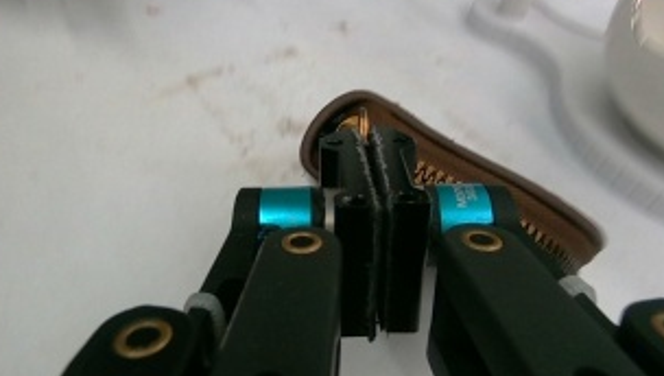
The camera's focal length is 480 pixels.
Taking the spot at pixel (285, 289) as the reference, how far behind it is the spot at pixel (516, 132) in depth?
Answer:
20.7 cm.
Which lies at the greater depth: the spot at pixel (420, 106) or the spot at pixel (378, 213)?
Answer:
The spot at pixel (420, 106).
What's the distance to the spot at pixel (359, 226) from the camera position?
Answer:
9.0 cm.
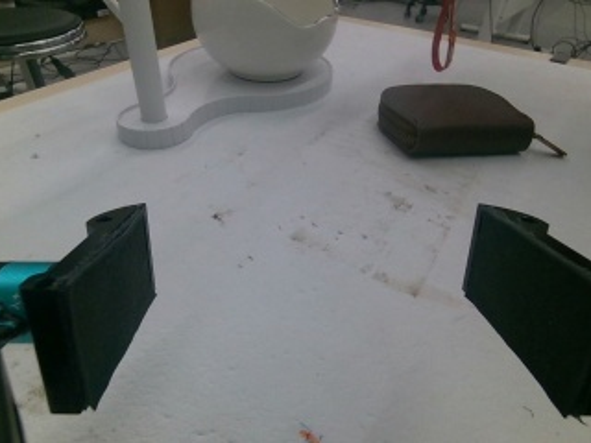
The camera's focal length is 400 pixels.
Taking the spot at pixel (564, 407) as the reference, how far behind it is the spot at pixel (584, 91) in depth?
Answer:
39.7 cm.
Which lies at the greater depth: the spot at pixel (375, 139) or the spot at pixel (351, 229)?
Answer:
The spot at pixel (375, 139).
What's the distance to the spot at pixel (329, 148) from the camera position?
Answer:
32.3 cm.
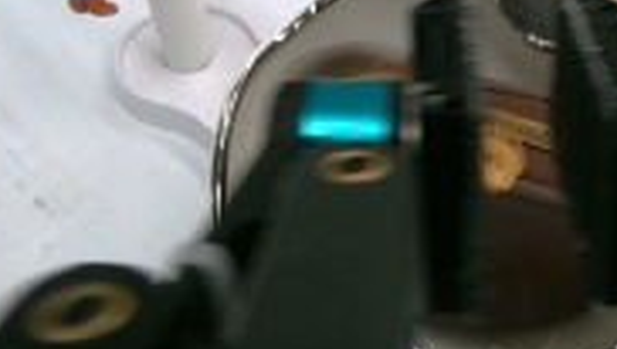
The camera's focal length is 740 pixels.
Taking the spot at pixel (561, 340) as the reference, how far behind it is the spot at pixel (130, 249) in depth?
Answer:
11.5 cm.
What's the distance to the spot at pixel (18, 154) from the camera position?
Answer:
30.4 cm.
